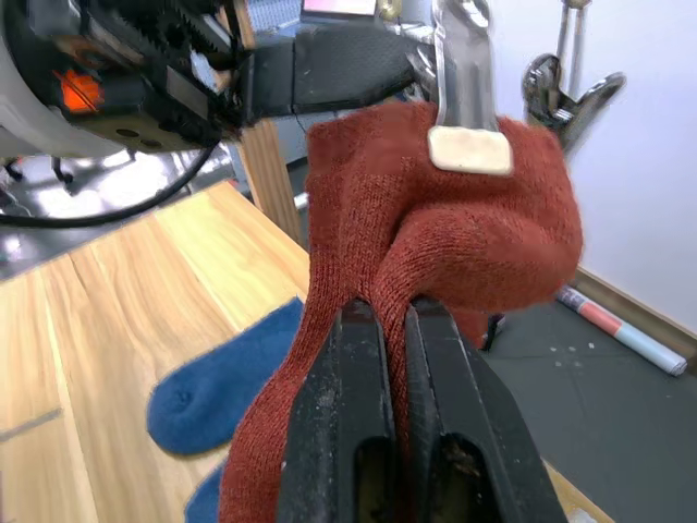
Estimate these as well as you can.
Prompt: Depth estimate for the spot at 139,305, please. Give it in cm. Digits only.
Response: 42.2

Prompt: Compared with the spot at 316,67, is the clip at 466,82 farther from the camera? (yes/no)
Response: no

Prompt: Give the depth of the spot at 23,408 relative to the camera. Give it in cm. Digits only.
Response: 34.5

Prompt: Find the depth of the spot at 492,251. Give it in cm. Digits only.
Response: 10.3

